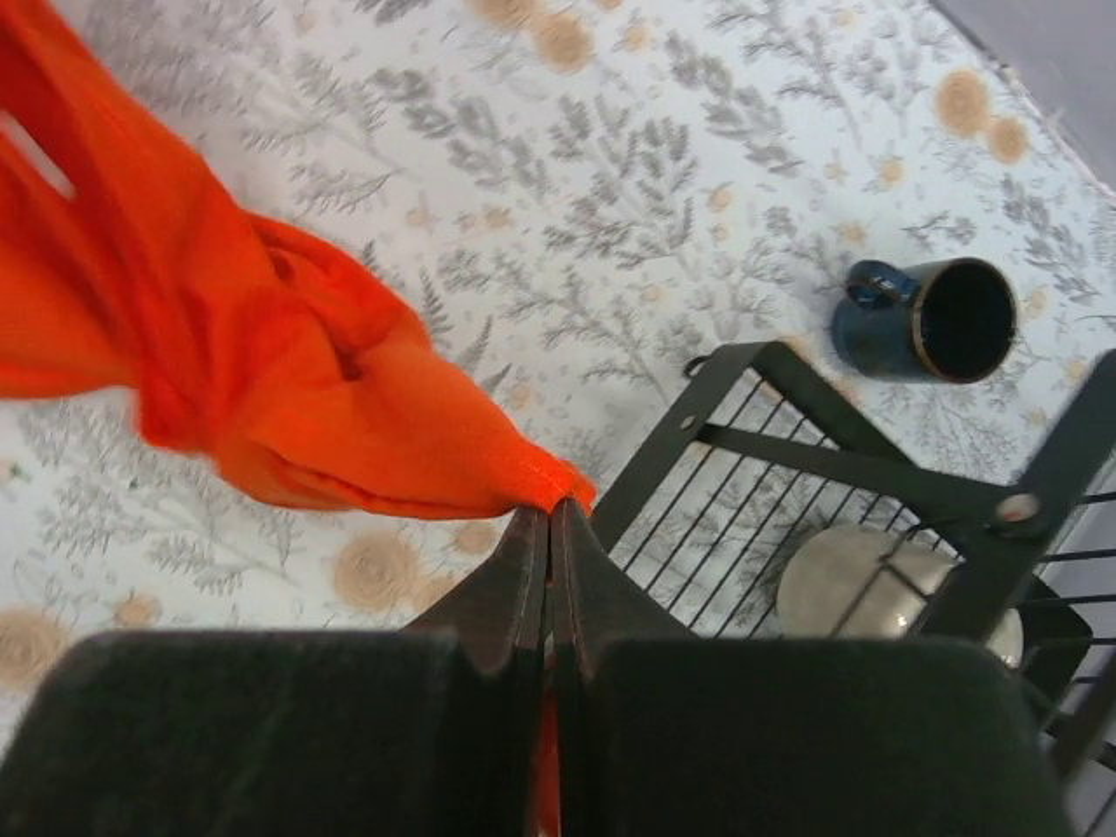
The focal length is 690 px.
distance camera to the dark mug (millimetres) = 392
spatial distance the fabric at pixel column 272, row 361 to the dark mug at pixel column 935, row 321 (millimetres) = 354
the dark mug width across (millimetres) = 57
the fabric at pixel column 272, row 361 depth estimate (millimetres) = 278
